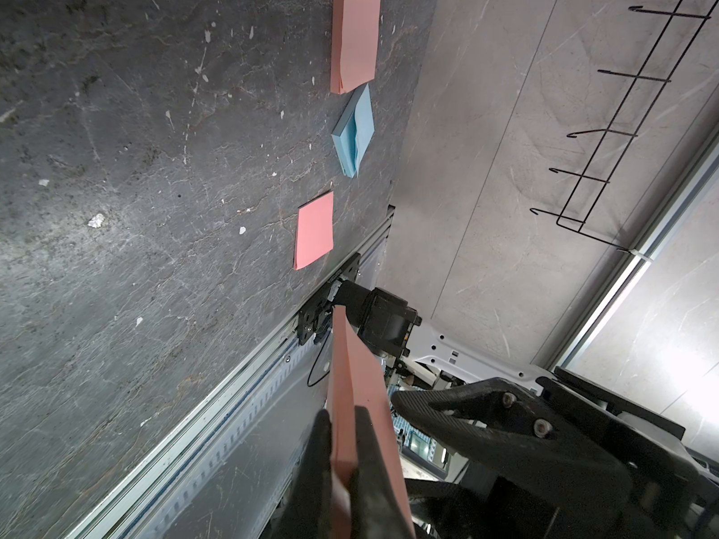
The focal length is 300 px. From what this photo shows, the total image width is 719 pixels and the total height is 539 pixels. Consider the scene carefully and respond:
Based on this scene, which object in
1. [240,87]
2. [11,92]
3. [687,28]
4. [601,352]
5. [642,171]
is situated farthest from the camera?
[601,352]

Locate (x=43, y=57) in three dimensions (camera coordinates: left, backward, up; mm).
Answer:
(120, -104, 75)

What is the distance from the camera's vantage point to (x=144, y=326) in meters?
0.192

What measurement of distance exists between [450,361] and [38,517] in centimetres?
40.3

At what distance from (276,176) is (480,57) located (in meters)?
0.510

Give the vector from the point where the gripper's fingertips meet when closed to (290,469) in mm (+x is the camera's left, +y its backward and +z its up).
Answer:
(156, -610, -385)

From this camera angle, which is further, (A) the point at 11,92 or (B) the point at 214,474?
(B) the point at 214,474

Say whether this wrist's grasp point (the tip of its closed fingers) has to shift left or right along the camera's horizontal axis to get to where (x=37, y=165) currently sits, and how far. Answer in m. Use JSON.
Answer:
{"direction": "left", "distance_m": 0.126}

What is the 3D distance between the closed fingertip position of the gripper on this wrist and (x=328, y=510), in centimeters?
3.4

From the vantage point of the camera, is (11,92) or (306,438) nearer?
(11,92)

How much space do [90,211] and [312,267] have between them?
28.6 cm

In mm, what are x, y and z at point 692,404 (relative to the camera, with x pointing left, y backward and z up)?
(-667, -659, -254)

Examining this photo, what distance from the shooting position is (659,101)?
0.492 meters

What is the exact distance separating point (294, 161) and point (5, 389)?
23.3cm

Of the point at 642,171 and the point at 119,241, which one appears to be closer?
the point at 119,241

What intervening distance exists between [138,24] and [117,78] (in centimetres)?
2.5

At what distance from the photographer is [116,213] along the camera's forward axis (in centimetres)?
14.9

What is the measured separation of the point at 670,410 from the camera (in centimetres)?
68.3

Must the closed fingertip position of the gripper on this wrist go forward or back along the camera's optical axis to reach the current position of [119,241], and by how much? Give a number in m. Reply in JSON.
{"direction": "forward", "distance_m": 0.059}

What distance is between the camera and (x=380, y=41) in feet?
1.178

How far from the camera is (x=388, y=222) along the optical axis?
729mm

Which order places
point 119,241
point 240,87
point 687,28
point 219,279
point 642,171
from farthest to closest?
point 642,171 → point 687,28 → point 219,279 → point 240,87 → point 119,241

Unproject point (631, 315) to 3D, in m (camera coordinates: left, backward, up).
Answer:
(-0.534, -0.633, -0.084)

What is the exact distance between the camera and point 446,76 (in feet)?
1.935

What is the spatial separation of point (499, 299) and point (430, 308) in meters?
0.170

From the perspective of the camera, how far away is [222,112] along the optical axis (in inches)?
7.33

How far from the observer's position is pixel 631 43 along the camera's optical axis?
1.565ft
